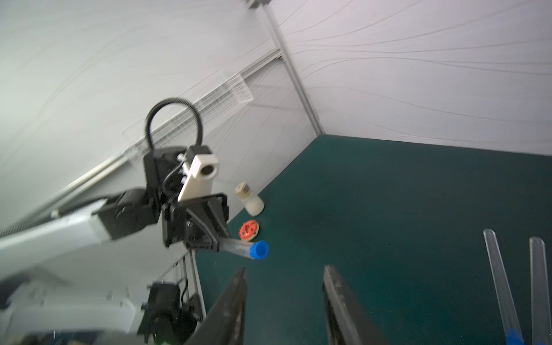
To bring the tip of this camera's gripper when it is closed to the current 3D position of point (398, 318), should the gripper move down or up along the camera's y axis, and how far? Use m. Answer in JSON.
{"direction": "down", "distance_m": 0.174}

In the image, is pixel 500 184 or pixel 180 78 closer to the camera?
pixel 500 184

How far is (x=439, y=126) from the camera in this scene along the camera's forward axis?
51.2 centimetres

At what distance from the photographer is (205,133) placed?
2.254 ft

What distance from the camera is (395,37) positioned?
46.4 centimetres

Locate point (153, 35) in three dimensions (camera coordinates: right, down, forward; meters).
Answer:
(-0.390, -0.371, 0.579)

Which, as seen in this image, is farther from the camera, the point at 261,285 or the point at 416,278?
the point at 261,285

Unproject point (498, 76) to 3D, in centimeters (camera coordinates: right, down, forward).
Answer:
(41.6, -16.4, 37.2)

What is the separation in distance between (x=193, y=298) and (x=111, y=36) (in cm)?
71.8

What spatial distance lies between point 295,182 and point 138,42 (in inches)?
25.25

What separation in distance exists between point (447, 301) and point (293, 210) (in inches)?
15.74

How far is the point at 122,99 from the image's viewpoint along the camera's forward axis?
57.2 cm

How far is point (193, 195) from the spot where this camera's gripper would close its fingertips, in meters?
0.25

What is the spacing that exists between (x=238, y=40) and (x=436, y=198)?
0.75m

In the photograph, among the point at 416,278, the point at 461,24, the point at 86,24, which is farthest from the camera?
the point at 86,24

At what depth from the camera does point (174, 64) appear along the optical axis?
2.027 feet

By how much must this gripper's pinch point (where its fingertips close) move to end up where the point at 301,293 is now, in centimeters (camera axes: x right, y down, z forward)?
(3.9, 19.9, 31.9)

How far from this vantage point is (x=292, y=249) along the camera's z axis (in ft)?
1.68

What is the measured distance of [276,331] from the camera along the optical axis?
382mm

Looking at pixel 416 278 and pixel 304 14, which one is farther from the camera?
pixel 304 14

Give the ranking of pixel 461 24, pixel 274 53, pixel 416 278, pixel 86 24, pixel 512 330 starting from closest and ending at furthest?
pixel 512 330 → pixel 416 278 → pixel 461 24 → pixel 86 24 → pixel 274 53

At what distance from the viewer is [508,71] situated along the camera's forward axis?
357 millimetres

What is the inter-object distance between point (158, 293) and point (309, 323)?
331mm

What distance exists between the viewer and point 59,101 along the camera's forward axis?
20.04 inches

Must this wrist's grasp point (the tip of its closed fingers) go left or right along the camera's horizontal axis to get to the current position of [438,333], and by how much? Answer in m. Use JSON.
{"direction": "right", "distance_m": 0.222}

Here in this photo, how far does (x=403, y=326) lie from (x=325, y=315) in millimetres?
127

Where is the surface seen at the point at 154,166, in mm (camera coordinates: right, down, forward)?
(-215, -2, 322)
